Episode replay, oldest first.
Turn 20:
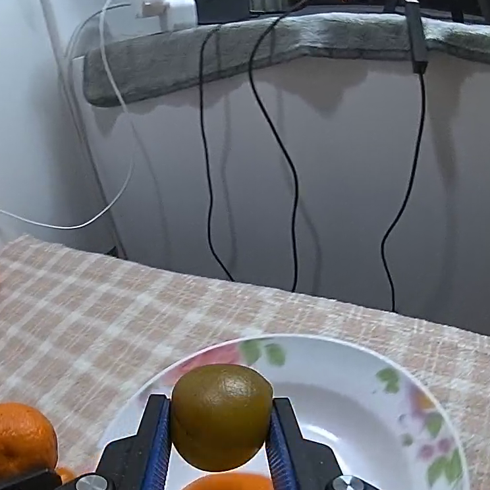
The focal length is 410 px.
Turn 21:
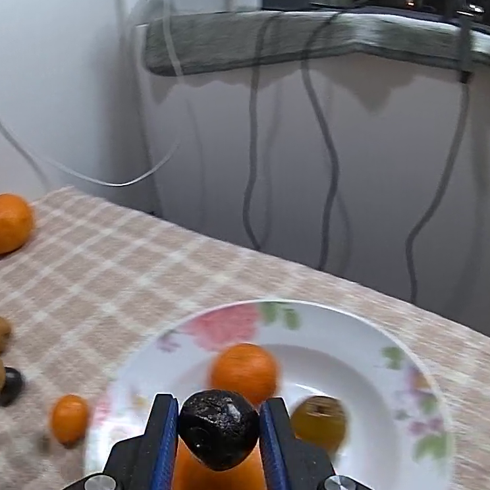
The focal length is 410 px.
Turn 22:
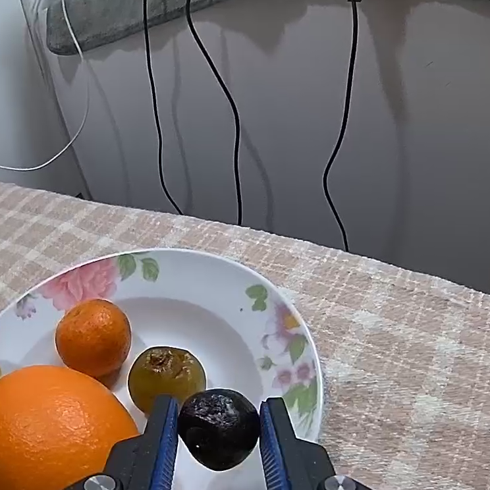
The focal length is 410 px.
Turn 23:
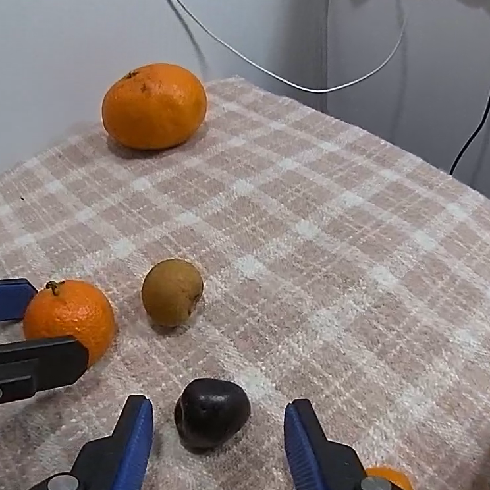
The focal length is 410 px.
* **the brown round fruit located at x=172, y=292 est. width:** 2.4 cm
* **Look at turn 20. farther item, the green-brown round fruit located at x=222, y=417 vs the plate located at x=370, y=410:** the plate
